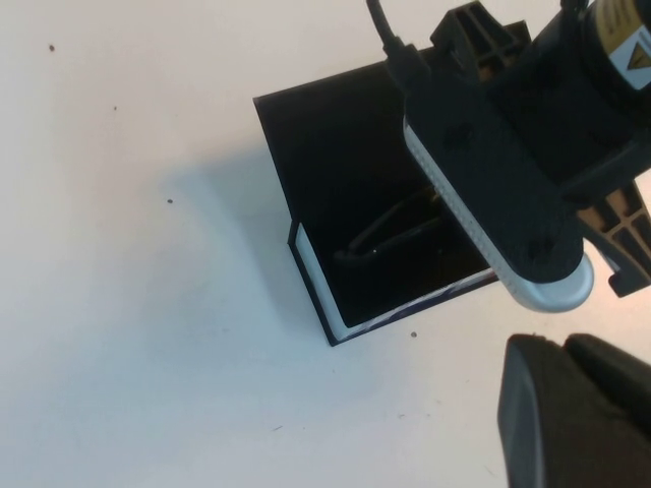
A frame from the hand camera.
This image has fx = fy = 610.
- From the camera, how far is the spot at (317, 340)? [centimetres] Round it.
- Its depth is about 35 centimetres.
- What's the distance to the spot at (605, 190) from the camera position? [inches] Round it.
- That's 8 inches.
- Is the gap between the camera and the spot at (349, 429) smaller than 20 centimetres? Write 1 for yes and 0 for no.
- 0
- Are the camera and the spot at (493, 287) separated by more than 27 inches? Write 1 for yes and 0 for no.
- 0
